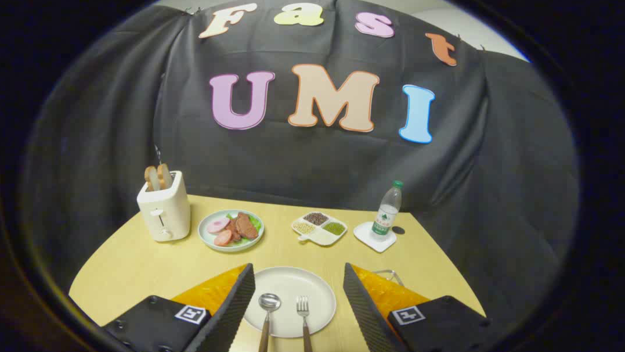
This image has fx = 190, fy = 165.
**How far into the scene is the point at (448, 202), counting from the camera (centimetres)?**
81.1

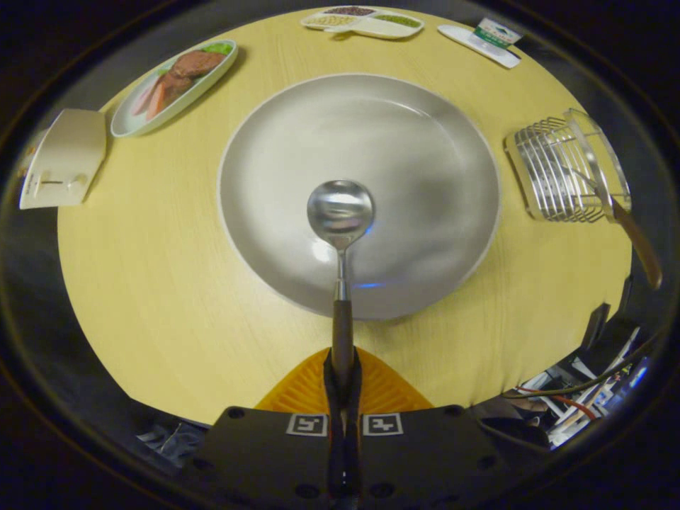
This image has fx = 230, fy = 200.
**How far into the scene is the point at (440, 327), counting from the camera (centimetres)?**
17.8

